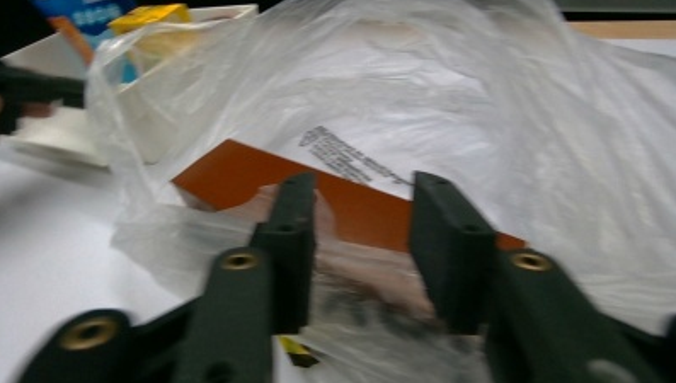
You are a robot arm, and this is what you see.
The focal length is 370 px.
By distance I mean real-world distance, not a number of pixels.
Prompt: Tell me how far it is between point (x=409, y=62) and point (x=24, y=145).
Response: approximately 0.422 m

Prompt: Please identify which of the orange-brown box seen at (x=252, y=177) and point (x=46, y=116) is nearest the camera.
Response: the orange-brown box seen at (x=252, y=177)

Prompt: What is the depth value of point (x=482, y=186)?
Response: approximately 0.239 m

Prompt: Can you estimate how far the orange-brown box seen at (x=252, y=177) is from point (x=353, y=147)?
Response: approximately 0.114 m

Prompt: What is the true 3D distance from point (x=482, y=186) to point (x=46, y=116)?
Response: approximately 0.352 m

Prompt: How much more depth does point (x=24, y=145) have than point (x=65, y=222)?
Response: approximately 0.102 m

